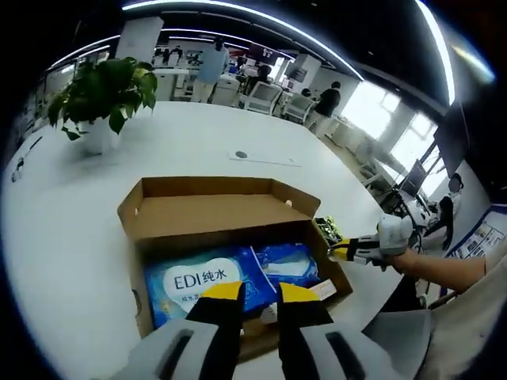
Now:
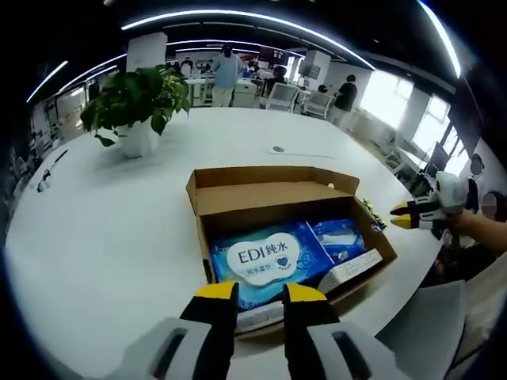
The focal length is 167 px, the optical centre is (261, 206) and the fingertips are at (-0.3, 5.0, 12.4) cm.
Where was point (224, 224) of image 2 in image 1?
[160, 247]
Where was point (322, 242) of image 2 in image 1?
[266, 271]
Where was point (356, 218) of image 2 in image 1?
[312, 243]
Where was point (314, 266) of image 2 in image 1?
[254, 297]
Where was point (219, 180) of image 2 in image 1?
[169, 190]
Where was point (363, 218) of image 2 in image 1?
[318, 244]
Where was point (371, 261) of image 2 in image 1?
[321, 294]
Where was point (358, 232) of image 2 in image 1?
[312, 259]
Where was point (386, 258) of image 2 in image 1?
[340, 291]
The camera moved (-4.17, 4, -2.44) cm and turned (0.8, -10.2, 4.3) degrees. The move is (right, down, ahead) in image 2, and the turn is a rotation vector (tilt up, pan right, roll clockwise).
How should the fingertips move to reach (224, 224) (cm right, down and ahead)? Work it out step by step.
Same point in image 1: (160, 247)
Lens distortion: too large to triangulate
Depth ≈ 22.9 cm
Right of the camera = (x - centre x) · depth / focal length = (224 - 261) · 22.9 / 167 = -5.1 cm
Down from the camera = (y - centre y) · depth / focal length = (224 - 206) · 22.9 / 167 = 2.5 cm
From the fingertips = (right, down, depth) - fingertips = (-5.1, 2.5, 22.9) - (-0.3, 5.0, 12.4) = (-4.8, -2.5, 10.5) cm
Between the fingers? no
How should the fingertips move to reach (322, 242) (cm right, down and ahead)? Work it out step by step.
Same point in image 1: (266, 271)
Lens distortion: small
With the camera's turn undone = (266, 271) rotated by (-0.8, 10.2, -4.3) degrees = (301, 274)
Shift in y = 274 - 242 = 32 px
Pixels from centre = 274 - 206 = 68 px
Depth = (focal length · move down - pixels from centre · move ahead) / shift = (167 · 4 - 68 · (-2.44)) / 32 = (668 - (-165.92)) / 32 = 833.92 / 32 = 26.1 cm
Right of the camera ≈ 10.2 cm
Down from the camera ≈ 6.1 cm
From the fingertips = (right, down, depth) - fingertips = (10.2, 6.1, 26.1) - (-0.3, 5.0, 12.4) = (10.5, 1.1, 13.7) cm
Between the fingers? no
